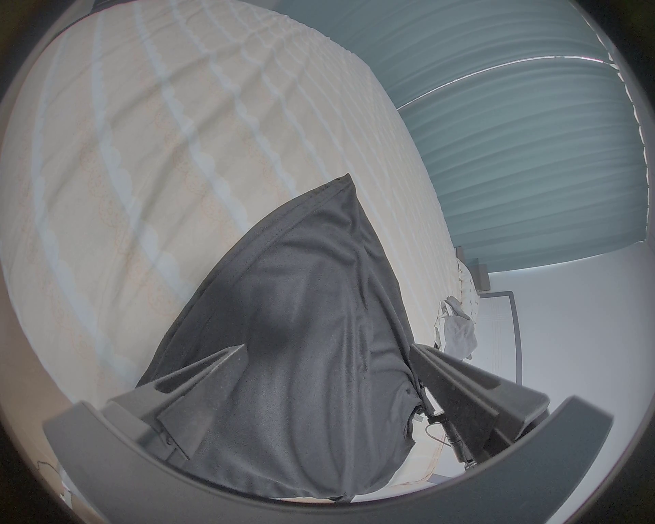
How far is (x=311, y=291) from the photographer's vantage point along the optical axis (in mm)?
188

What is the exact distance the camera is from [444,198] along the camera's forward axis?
4.216 ft

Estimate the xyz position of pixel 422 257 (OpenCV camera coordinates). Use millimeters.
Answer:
(300, -12, 512)

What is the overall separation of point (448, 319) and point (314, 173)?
2.127 feet

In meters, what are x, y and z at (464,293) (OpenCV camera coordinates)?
(0.929, 0.215, 1.004)

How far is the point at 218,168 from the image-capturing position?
0.14m

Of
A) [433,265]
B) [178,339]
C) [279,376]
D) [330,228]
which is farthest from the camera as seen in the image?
[433,265]

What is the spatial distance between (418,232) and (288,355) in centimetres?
52.5

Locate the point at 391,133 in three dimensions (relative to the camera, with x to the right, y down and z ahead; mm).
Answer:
(240, -477, 550)

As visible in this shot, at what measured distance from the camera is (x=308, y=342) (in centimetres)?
17.5

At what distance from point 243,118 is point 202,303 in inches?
7.85

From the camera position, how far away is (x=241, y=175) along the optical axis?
0.502 feet

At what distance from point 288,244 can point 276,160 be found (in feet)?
0.33

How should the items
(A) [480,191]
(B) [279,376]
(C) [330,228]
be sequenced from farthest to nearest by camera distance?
(A) [480,191] > (C) [330,228] > (B) [279,376]

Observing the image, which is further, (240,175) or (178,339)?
(240,175)

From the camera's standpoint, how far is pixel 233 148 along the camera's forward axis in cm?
14.8

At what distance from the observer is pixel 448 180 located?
1.18 metres

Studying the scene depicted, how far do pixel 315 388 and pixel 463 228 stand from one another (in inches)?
69.77

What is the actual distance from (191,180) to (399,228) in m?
0.41

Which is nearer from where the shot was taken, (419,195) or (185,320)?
(185,320)

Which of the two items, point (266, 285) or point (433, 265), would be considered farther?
point (433, 265)

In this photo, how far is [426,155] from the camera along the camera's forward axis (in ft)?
3.79

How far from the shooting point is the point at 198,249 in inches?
4.76
